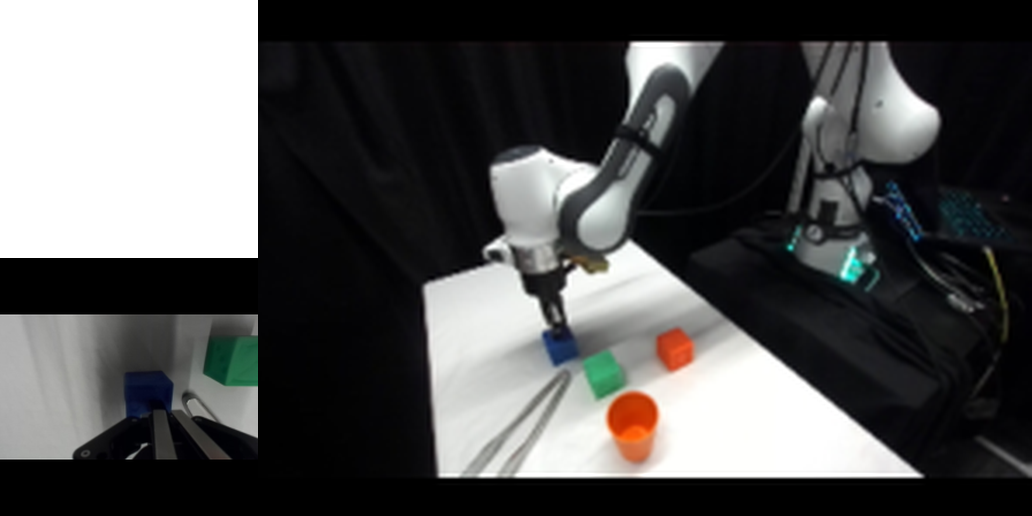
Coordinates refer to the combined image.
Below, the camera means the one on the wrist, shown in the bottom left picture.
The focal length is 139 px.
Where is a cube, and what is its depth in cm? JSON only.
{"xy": [147, 392], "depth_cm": 15.9}
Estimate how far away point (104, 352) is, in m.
0.193
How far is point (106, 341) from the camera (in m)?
0.187
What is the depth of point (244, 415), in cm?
23.2
